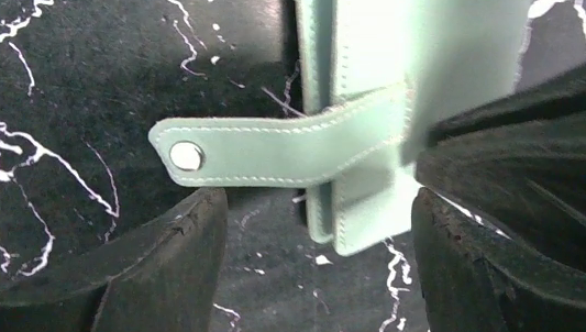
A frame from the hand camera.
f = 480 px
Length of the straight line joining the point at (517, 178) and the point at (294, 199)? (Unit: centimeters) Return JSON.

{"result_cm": 7.7}

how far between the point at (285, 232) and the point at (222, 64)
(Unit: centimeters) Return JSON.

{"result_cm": 7.0}

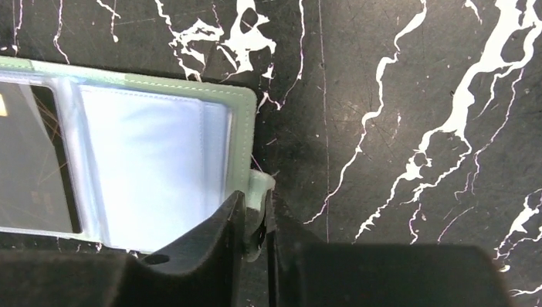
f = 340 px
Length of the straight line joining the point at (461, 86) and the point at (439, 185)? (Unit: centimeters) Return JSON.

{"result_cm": 5.0}

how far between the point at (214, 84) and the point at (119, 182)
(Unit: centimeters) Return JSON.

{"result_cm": 7.4}

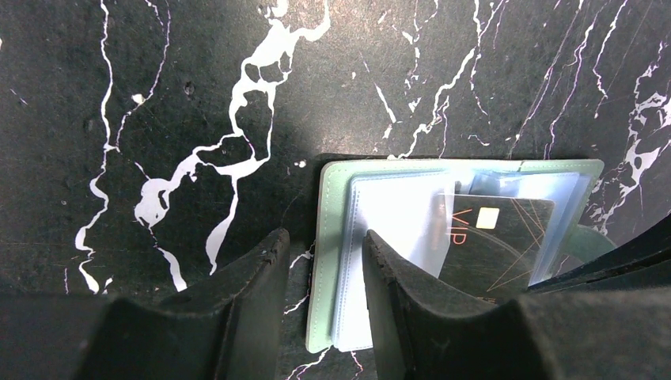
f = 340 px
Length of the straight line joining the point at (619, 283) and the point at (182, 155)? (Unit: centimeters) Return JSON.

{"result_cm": 19.0}

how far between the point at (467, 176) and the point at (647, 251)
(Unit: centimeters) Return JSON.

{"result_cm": 8.5}

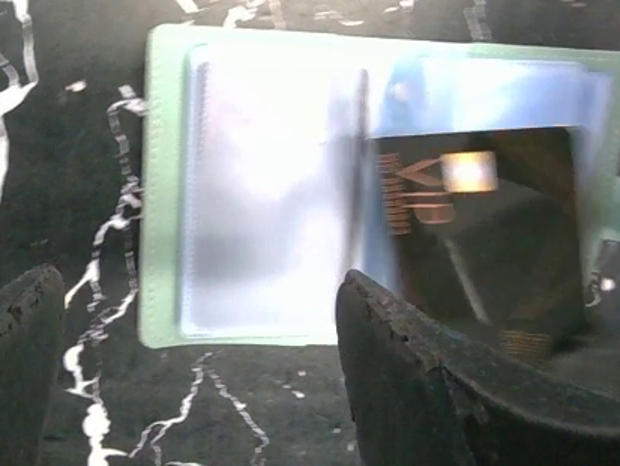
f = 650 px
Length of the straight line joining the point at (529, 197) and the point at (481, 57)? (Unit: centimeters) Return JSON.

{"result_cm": 6.1}

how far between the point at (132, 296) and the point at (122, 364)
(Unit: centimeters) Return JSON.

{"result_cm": 2.5}

